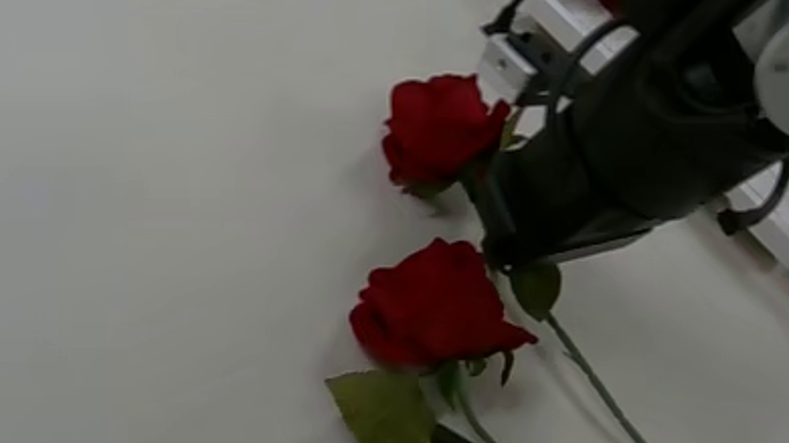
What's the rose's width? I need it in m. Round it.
0.08 metres
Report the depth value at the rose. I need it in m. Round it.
0.41 metres
